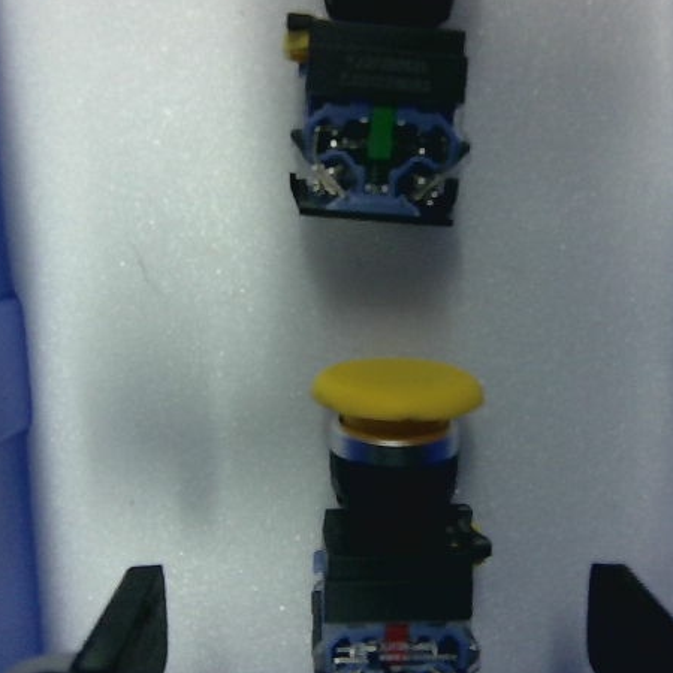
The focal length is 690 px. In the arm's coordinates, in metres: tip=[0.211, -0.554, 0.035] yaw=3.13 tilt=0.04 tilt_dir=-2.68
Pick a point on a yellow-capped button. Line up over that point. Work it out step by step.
Yellow-capped button: pixel (394, 492)
Going straight down, the gripper lands at: (383, 579)
Gap right in the picture ≈ 0.002 m
Gap up in the picture ≈ 0.022 m
Picture right, in the arm's axes = (cos(yaw), sin(yaw)) = (cos(3.13), sin(3.13)) = (-1.000, 0.012)
Picture up, in the arm's axes = (-sin(yaw), cos(yaw)) = (-0.012, -1.000)
Move = gap right · picture right + gap up · picture up = 0.002 · (-1.000, 0.012) + 0.022 · (-0.012, -1.000) = (-0.002, -0.022) m
Goal = tip + move = (0.211, -0.554) + (-0.002, -0.022) = (0.209, -0.576) m
Length of the move = √((-0.002)² + (-0.022)²) = 0.022 m
Lined up to begin with (within 0.02 m)? 0.022 ≥ 0.02, so no
